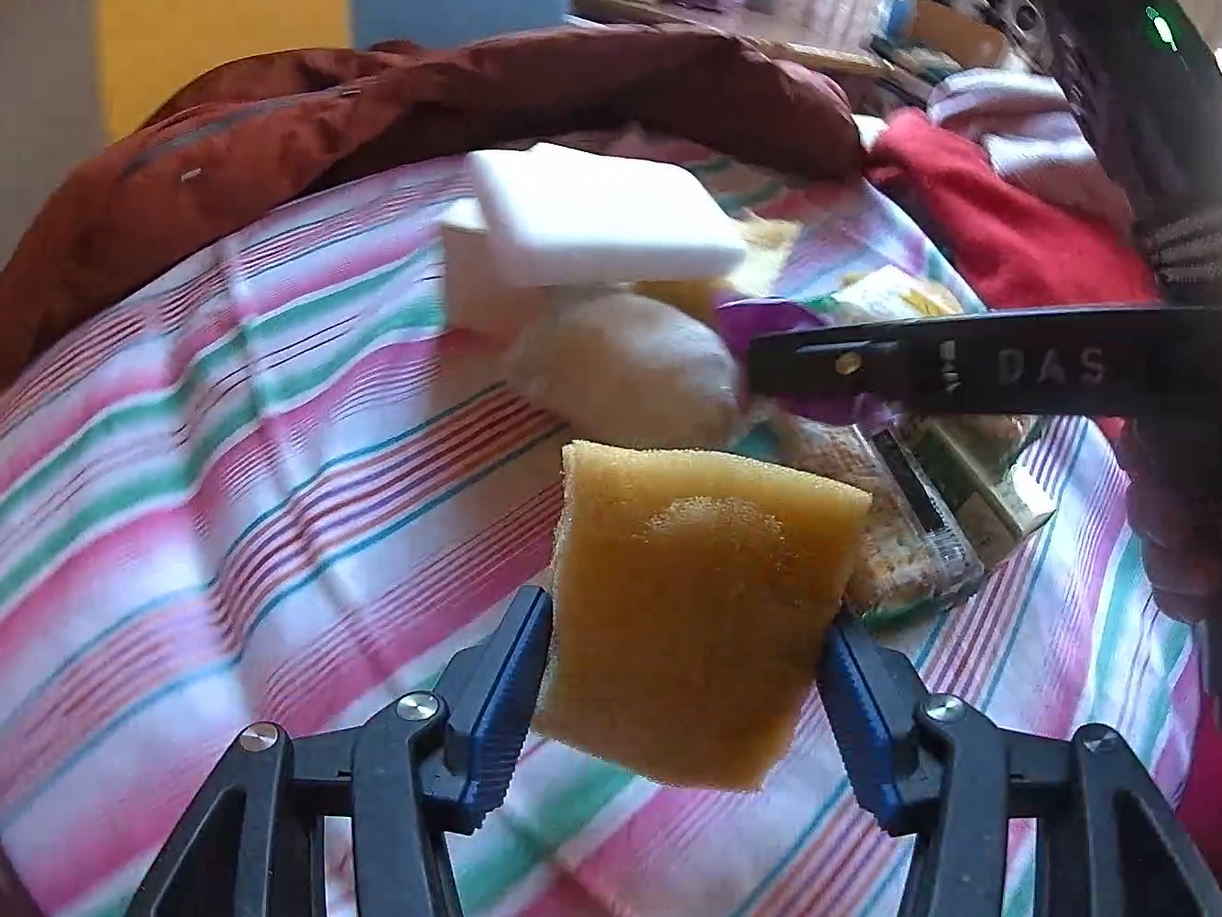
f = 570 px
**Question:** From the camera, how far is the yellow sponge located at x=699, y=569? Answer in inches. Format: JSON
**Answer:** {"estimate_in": 4.0}

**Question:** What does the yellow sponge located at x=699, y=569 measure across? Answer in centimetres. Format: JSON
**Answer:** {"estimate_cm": 5.3}

